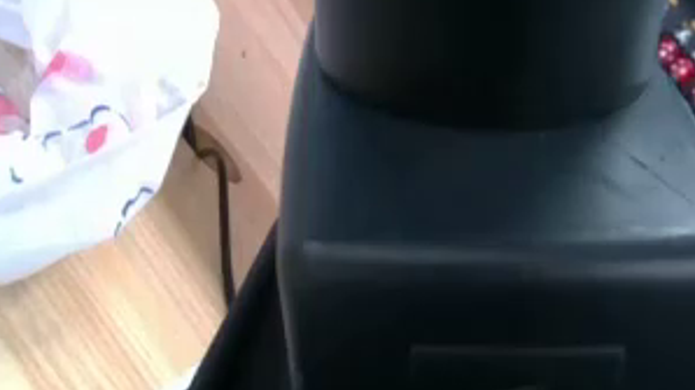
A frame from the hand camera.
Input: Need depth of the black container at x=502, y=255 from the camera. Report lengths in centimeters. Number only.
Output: 5.6
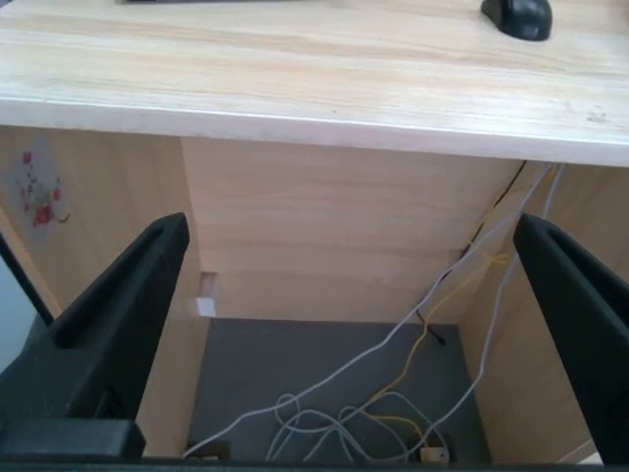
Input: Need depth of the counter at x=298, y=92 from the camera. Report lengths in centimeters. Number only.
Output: 27.4
